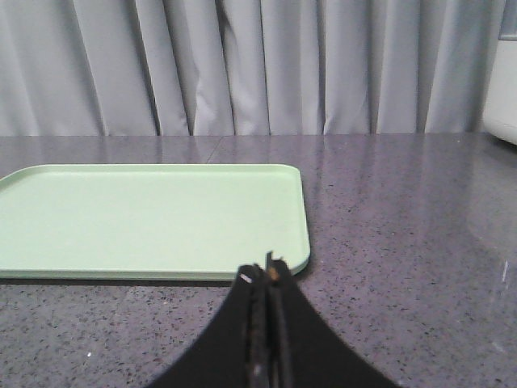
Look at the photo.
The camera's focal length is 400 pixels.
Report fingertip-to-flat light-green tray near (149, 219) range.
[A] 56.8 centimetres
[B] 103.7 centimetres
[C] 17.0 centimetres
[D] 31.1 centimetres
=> [D]
